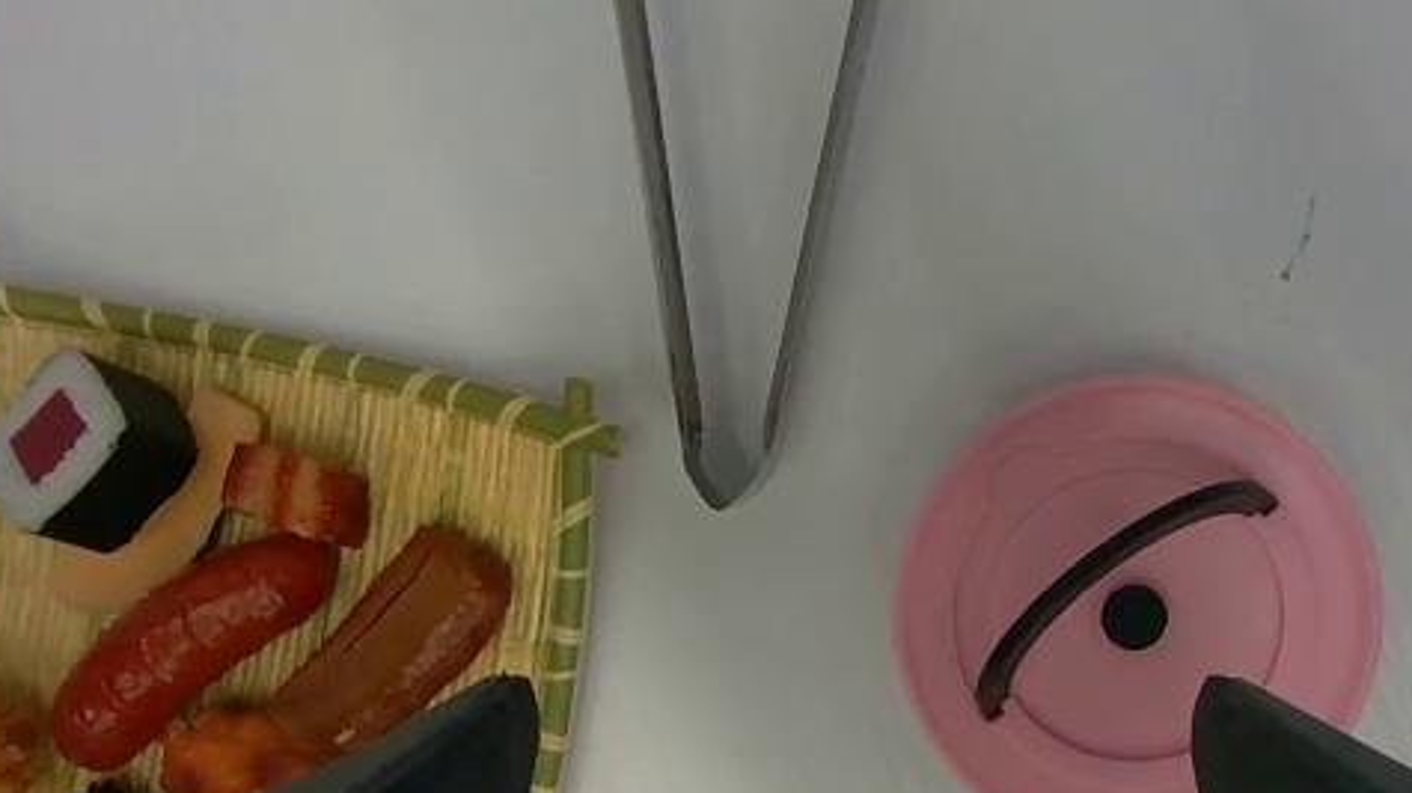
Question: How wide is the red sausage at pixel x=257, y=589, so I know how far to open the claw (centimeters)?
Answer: Somewhere near 2.9 cm.

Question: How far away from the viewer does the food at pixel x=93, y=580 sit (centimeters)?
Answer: 32.5 cm from the camera.

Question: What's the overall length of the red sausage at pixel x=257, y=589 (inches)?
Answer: 3.6 in.

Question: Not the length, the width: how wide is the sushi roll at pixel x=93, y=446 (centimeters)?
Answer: About 4.6 cm, judging by the image.

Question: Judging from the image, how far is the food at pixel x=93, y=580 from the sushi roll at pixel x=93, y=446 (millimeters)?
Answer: About 50 mm, straight-line.

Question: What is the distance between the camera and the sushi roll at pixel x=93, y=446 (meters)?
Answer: Close to 0.295 m.

